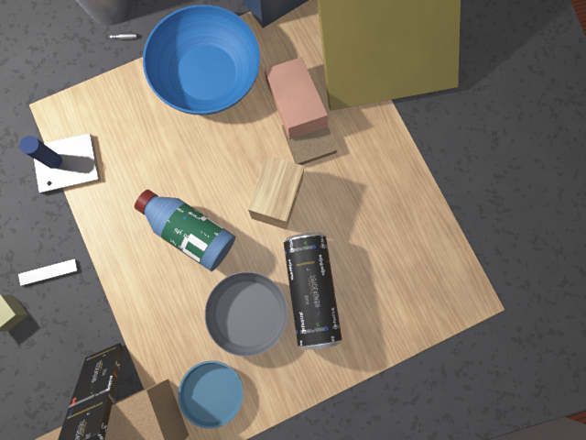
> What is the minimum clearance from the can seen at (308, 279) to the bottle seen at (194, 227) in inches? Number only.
2.3
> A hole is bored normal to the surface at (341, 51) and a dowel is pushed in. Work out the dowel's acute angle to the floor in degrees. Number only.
49
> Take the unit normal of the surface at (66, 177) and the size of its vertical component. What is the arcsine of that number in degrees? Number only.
90
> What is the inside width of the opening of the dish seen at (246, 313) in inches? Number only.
3.9
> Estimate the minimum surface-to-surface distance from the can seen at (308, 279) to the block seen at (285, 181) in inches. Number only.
0.6
